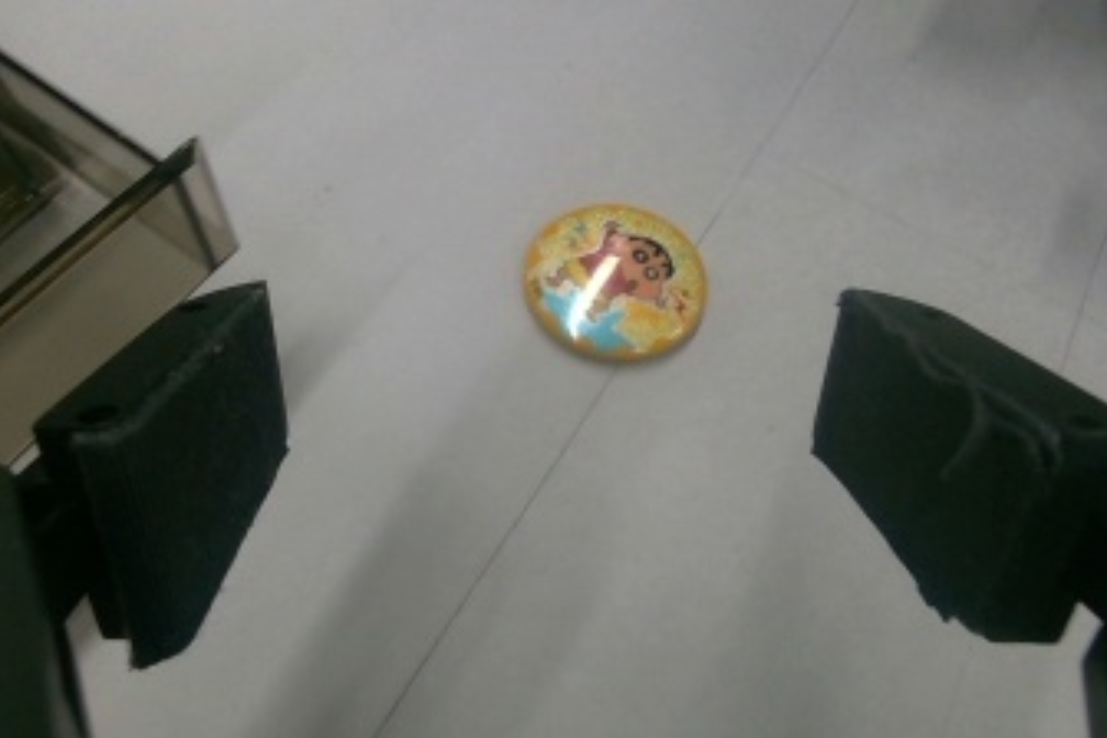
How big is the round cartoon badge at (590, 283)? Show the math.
Actual size ≈ 4.3 cm
Edges: (525, 283), (703, 283)
Size in pixels = 703 − 525 = 178 px
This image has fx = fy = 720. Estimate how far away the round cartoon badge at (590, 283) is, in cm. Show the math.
Distance = focal length × actual size / size in pixels = 720 × 4.3 / 178 = 17.4 cm
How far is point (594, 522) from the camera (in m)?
0.15
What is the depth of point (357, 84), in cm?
20.0
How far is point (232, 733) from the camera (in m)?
0.13
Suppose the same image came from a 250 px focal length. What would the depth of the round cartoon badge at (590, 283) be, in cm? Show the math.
Distance = focal length × actual size / size in pixels = 250 × 4.3 / 178 = 6.0 cm
